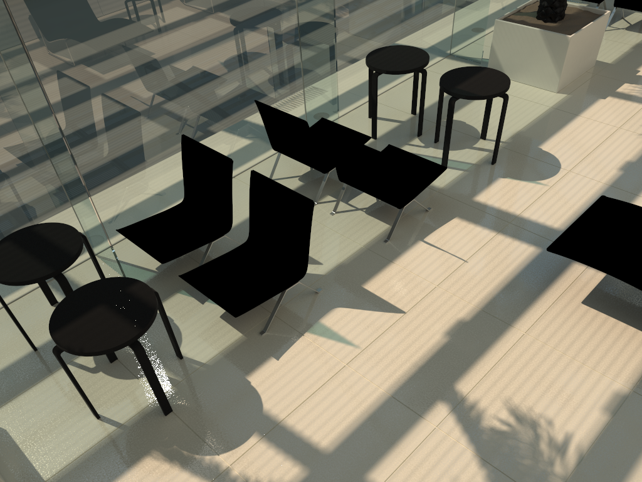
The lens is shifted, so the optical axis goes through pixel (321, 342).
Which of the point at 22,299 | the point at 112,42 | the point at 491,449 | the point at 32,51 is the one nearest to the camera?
the point at 491,449

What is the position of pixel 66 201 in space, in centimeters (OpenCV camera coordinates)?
(-218, -121, 468)

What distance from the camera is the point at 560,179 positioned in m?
5.52

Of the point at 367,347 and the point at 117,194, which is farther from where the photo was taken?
the point at 117,194

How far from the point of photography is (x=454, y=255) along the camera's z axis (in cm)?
484

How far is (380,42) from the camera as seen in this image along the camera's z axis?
6.54 m

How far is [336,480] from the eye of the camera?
11.4 feet

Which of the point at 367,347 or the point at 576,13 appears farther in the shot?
the point at 576,13

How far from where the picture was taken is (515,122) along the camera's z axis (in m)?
6.32

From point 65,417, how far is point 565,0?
7.14 meters

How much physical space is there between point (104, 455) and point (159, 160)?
2870mm

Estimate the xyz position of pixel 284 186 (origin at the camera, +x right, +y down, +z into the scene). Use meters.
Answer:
(-0.28, -1.18, 4.15)

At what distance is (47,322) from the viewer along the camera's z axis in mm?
4584

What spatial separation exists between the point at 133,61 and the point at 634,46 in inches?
269

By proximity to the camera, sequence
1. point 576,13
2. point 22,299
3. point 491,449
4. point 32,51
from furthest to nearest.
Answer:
point 576,13 → point 22,299 → point 32,51 → point 491,449

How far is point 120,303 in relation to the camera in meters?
3.55

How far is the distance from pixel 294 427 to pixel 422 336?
1.25 meters

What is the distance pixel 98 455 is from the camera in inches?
145

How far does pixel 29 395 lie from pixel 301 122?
126 inches

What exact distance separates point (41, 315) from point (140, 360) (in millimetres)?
1782

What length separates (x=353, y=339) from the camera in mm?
4254

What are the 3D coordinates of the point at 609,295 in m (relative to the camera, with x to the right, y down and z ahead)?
(2.32, -0.38, 4.40)

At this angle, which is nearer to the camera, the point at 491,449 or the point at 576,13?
the point at 491,449
